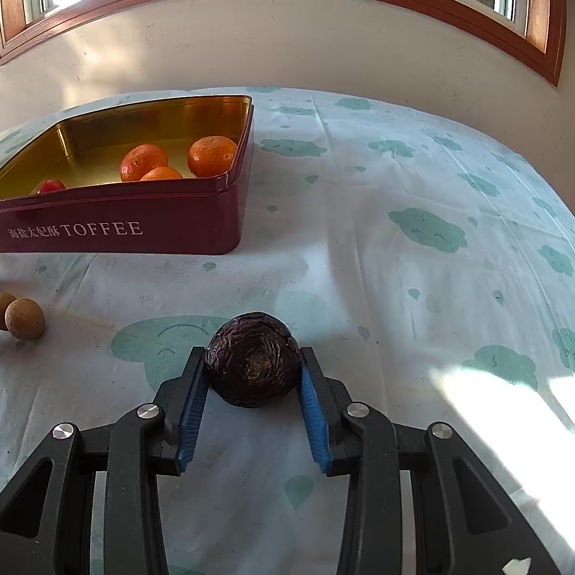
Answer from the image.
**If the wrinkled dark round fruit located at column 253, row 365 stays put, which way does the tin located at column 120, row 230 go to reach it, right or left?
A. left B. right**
B

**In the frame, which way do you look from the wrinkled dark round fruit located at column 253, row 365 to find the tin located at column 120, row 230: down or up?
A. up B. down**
A

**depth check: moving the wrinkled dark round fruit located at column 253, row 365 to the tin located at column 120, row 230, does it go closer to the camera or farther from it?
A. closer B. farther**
B

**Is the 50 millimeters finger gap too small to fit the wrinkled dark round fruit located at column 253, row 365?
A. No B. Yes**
A

